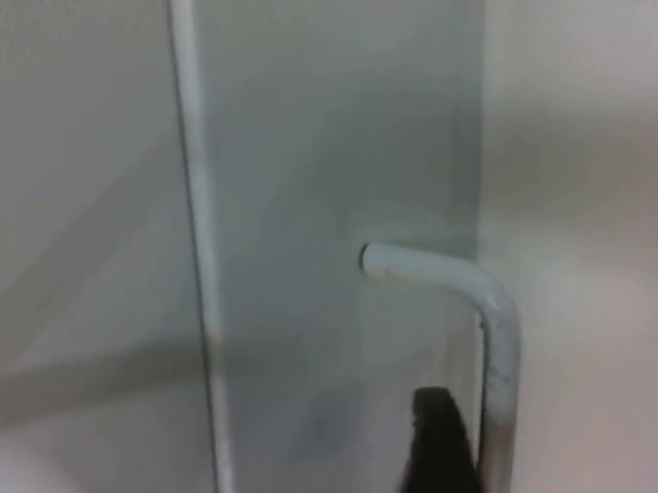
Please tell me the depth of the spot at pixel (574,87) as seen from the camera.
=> approx. 5.5 inches
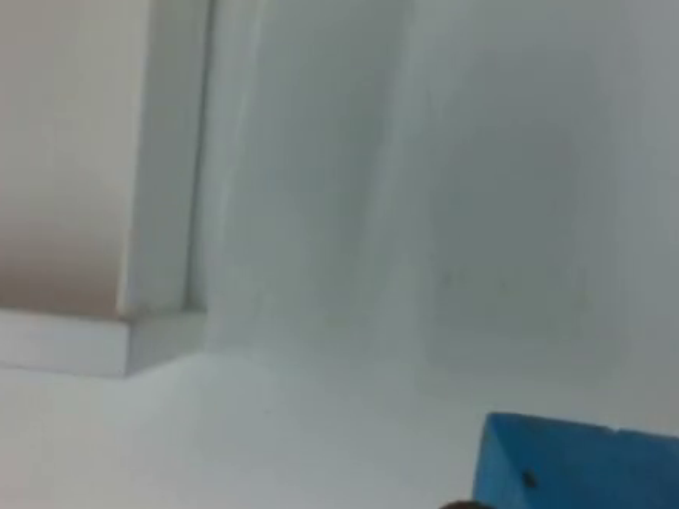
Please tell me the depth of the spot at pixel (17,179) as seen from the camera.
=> approx. 10.9 inches
